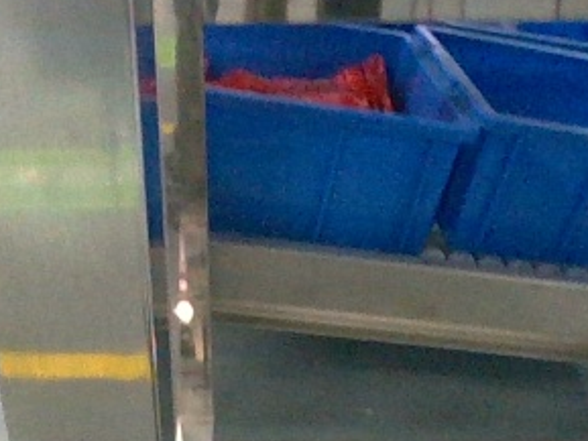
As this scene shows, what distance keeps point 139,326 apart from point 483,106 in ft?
2.568

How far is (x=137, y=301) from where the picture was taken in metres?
0.171

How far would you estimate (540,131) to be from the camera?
0.887 meters

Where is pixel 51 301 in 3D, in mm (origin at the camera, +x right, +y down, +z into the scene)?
(-51, 17, 169)

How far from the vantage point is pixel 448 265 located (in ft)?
3.027

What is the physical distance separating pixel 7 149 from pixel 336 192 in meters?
0.758

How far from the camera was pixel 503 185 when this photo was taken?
927mm

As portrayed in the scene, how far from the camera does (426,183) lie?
2.987 ft

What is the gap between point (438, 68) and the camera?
1.038 metres

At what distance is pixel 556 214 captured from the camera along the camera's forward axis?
0.956 m

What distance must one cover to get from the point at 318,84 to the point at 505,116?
30.3 centimetres

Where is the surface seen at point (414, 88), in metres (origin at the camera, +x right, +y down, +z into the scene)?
(0.154, -0.171, 1.080)

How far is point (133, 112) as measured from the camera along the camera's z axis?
0.506 feet

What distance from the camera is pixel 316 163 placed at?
0.886 meters

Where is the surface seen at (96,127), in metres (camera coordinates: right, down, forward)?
(-0.038, -0.018, 0.155)
